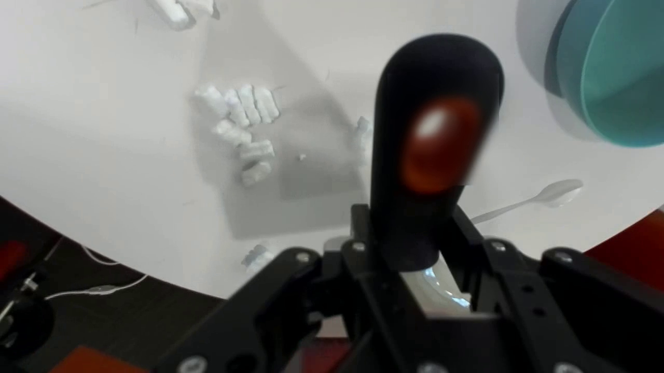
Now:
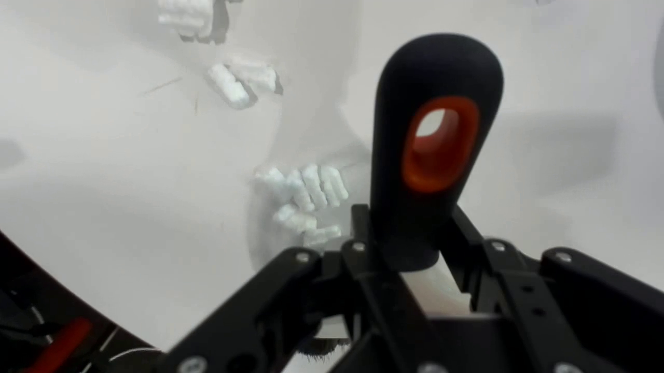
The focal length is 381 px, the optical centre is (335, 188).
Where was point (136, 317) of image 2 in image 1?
[83, 225]
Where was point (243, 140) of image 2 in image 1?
[183, 59]
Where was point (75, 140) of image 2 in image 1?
[14, 51]
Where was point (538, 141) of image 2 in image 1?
hidden
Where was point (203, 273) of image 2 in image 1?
[147, 183]
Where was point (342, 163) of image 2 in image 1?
[273, 85]
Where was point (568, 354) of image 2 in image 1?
on the gripper
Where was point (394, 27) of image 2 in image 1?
out of view
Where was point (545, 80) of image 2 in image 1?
[436, 21]
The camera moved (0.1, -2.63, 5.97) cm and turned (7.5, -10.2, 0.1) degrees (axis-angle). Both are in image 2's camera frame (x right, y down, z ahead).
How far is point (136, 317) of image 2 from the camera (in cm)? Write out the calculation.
In image 1: (83, 225)
Lens distortion: small
Corrected for the turn = (83, 225) rotated by (-7.5, 10.2, -0.1) degrees = (167, 271)
Parallax in y = 271 - 317 = -46 px
Pixels from centre = 271 - 188 = 83 px
Depth = (focal length · move down - pixels from centre · move ahead) / parallax = (381 · (-2.63) - 83 · 5.97) / (-46) = (-1002.03 - 495.51) / (-46) = -1497.54 / (-46) = 32.6 cm
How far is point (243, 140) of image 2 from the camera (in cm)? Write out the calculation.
In image 1: (183, 59)
Lens distortion: small
Corrected for the turn = (183, 59) rotated by (-7.5, 10.2, -0.1) degrees = (261, 118)
Parallax in y = 118 - 140 = -22 px
Pixels from centre = 118 - 188 = -70 px
Depth = (focal length · move down - pixels from centre · move ahead) / parallax = (381 · (-2.63) - (-70) · 5.97) / (-22) = (-1002.03 - (-417.9)) / (-22) = -584.13 / (-22) = 26.6 cm
